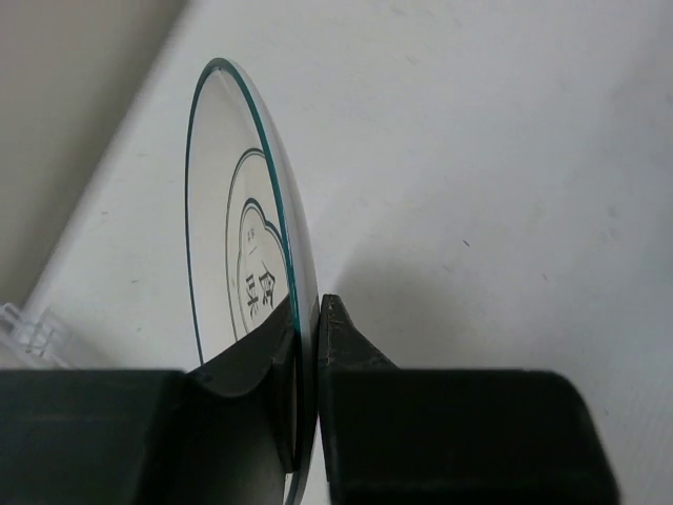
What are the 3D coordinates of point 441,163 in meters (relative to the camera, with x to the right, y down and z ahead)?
(0.104, -0.085, 0.379)

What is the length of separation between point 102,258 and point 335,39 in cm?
39.7

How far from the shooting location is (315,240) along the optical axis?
1.357 feet

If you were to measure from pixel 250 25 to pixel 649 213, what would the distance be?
48.5cm

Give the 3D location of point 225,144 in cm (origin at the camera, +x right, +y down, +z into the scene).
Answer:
(-4.8, -5.2, 19.3)

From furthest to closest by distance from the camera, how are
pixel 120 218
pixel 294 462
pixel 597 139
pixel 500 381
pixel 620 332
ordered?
pixel 120 218 > pixel 597 139 > pixel 620 332 > pixel 294 462 > pixel 500 381

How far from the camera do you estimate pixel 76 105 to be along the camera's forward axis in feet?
1.796

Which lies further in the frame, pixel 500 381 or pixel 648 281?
pixel 648 281

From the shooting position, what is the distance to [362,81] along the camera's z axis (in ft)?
1.431

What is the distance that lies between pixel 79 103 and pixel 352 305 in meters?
0.468

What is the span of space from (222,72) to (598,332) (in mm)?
305

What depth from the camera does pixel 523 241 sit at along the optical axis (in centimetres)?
33.6

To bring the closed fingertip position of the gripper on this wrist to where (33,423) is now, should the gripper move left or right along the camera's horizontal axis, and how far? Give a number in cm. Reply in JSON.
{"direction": "left", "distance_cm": 1.7}

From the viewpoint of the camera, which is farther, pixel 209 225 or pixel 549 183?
pixel 549 183

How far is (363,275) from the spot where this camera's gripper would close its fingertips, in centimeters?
23.8

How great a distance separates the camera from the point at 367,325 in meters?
0.371

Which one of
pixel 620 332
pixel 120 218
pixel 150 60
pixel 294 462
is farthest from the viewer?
pixel 150 60

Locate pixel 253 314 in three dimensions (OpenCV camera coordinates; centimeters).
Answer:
(-3.8, 2.9, 21.2)

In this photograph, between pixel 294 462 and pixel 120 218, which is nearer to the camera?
pixel 294 462

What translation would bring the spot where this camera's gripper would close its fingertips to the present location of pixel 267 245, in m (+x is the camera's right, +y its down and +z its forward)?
(-0.023, -0.022, 0.043)

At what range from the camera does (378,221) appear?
1.284ft

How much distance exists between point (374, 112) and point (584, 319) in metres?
0.268

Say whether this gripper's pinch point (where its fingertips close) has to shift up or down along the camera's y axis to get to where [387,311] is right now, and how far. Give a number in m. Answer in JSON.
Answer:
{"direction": "down", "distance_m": 0.032}

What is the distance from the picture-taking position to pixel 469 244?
0.353 meters

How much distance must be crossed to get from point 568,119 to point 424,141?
0.121 meters

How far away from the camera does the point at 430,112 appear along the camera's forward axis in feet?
1.298

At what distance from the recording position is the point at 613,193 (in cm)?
31.8
